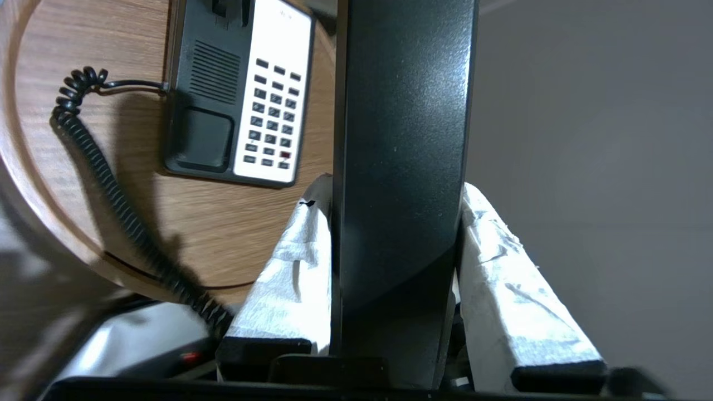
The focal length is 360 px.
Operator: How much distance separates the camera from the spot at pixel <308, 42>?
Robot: Estimated at 44.8 cm.
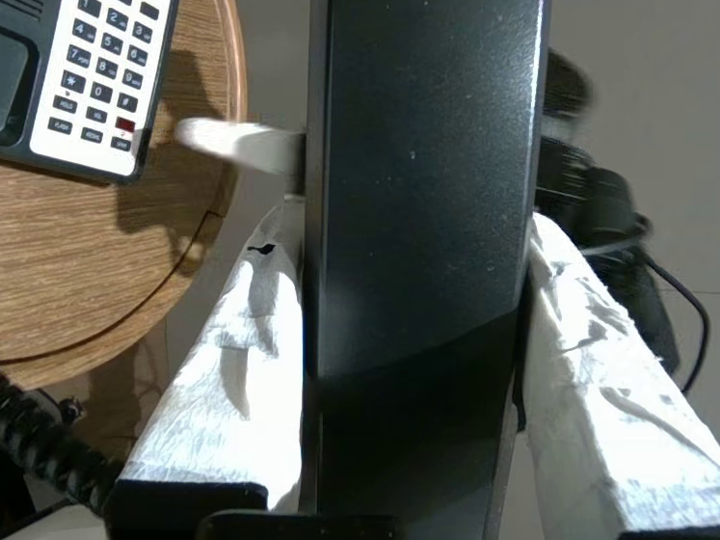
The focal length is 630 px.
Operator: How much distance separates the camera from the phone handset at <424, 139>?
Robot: Estimated at 11.3 cm.
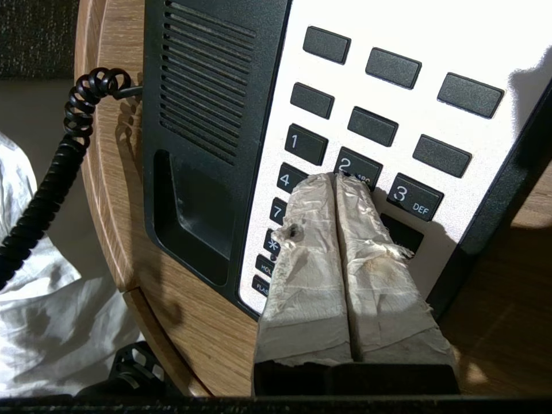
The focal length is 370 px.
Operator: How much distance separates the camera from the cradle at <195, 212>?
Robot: Estimated at 19.1 cm.
